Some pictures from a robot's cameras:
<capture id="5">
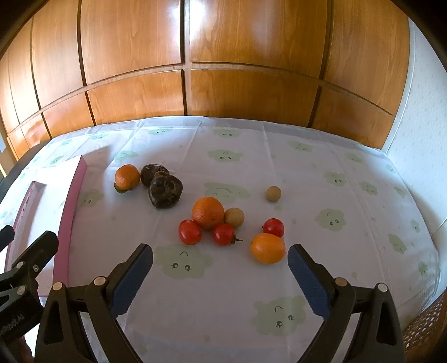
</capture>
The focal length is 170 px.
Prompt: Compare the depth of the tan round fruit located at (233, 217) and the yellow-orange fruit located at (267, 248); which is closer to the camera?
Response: The yellow-orange fruit

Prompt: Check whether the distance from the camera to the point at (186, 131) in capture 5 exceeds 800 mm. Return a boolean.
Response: False

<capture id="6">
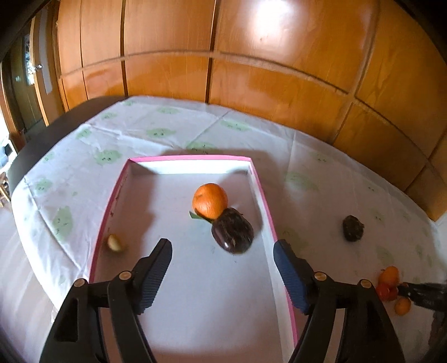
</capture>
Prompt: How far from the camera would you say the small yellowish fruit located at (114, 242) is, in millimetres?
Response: About 147 mm

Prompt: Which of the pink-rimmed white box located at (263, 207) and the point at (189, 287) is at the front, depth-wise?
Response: The point at (189, 287)

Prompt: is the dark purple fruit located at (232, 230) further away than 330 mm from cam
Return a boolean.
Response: False

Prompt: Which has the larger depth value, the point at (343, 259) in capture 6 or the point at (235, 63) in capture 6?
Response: The point at (235, 63) in capture 6

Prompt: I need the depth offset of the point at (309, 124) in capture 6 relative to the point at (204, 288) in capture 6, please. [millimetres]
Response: About 246 mm

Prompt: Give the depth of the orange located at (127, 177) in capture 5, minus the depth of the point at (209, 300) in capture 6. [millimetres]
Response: 86 mm

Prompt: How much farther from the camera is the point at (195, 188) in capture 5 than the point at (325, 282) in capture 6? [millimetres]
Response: 201 mm

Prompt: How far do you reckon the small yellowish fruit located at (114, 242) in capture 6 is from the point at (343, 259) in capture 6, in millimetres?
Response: About 290 mm

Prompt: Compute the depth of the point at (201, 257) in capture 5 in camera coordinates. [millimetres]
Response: About 189 mm

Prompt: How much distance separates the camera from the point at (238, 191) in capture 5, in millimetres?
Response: About 266 mm

